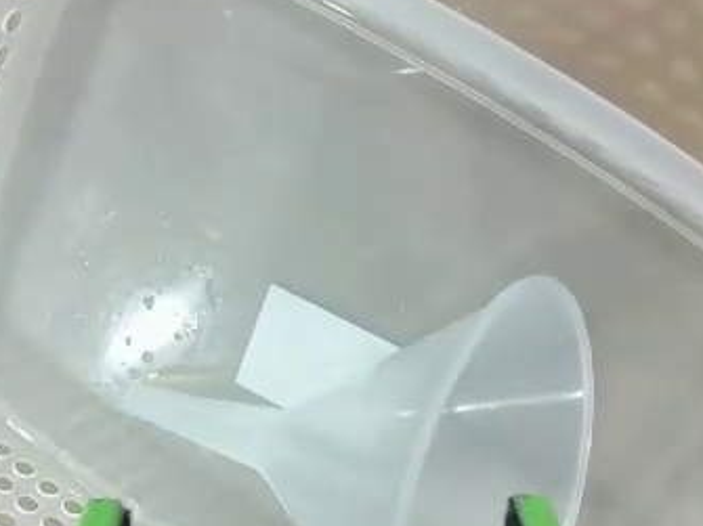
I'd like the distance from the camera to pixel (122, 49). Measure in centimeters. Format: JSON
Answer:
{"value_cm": 21.9}
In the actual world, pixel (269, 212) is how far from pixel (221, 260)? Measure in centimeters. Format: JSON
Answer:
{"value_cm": 2.2}
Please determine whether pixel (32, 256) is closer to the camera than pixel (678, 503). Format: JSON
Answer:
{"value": false}
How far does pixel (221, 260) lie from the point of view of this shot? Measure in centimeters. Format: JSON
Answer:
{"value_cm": 22.4}
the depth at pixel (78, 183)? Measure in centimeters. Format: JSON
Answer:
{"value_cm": 23.4}
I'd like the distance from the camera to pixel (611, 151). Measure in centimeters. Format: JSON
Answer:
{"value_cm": 11.7}
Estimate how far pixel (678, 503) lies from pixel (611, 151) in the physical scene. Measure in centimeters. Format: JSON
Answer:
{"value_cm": 12.7}
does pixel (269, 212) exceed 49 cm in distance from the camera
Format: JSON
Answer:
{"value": false}
